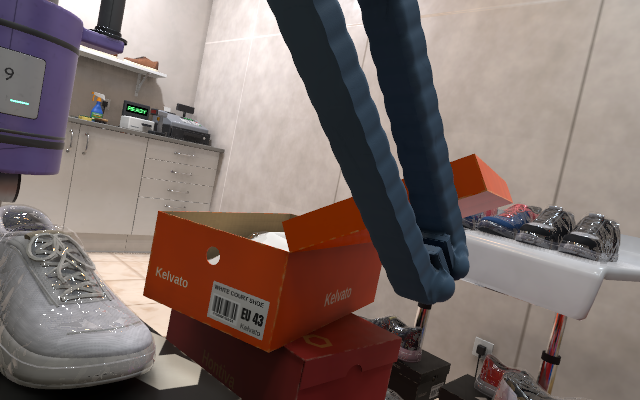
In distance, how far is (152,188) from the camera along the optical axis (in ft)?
10.55

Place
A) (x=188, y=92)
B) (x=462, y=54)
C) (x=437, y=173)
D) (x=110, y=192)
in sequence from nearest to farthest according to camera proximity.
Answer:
(x=437, y=173), (x=462, y=54), (x=110, y=192), (x=188, y=92)

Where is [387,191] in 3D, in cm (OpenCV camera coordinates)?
(4.3, -0.5, 27.8)

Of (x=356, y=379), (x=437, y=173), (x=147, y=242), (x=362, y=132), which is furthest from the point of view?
(x=147, y=242)

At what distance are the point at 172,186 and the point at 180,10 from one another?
155.6 centimetres

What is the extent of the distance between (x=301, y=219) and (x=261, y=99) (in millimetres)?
2904

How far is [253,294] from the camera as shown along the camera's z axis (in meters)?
0.51

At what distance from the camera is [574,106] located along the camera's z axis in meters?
1.77

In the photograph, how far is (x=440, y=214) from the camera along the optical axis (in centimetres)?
33.5

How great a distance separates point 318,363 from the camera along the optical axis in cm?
51.2

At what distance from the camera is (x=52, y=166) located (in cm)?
92.4

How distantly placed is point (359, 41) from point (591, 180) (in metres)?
1.51

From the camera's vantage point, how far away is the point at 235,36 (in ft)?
11.72

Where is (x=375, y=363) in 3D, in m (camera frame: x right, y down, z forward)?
(0.076, 0.225, 0.597)

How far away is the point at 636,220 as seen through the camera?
5.227 feet

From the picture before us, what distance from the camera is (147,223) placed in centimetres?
324.1

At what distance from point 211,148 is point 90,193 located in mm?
928

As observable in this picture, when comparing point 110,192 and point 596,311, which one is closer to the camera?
point 596,311

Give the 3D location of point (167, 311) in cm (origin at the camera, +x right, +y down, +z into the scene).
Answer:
(-80.0, 58.5, 227.9)

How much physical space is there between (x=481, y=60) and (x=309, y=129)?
3.819 feet

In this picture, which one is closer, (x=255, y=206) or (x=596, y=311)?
(x=596, y=311)

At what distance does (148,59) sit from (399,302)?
8.846ft
